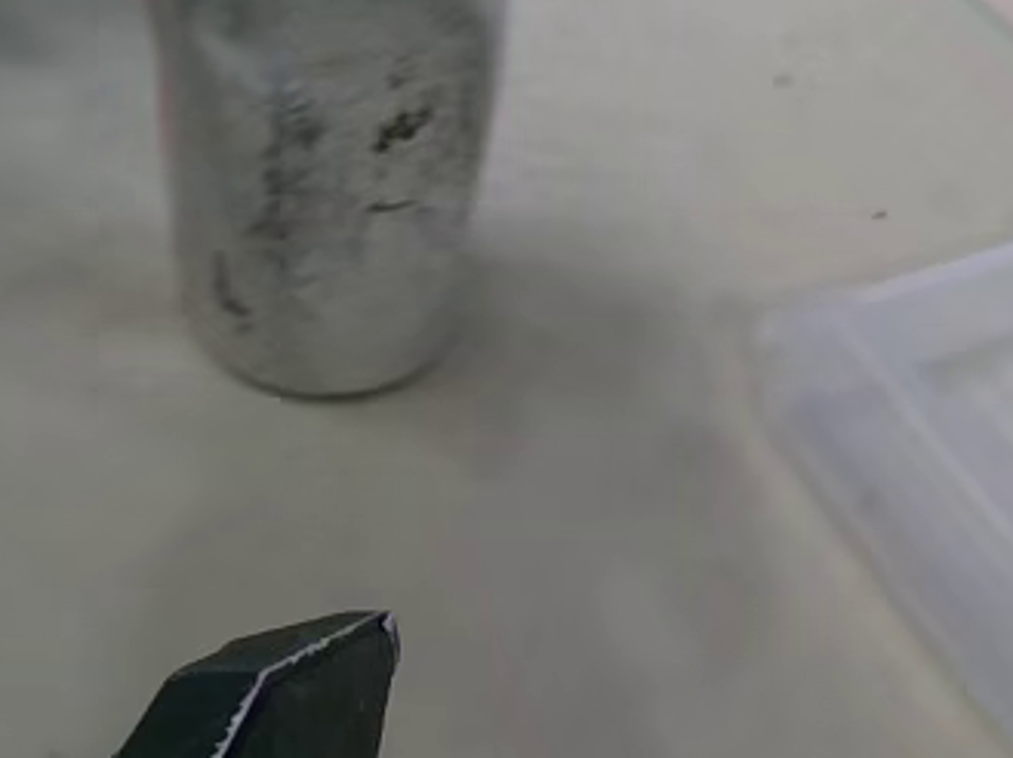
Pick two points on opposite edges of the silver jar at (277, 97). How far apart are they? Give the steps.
Actual span ≈ 5.0 cm
Endpoints: (161, 97), (491, 97)
Span in pixels = 491 - 161 = 330 px
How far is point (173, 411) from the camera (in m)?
0.210
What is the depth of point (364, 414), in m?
0.221
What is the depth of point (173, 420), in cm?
20.9
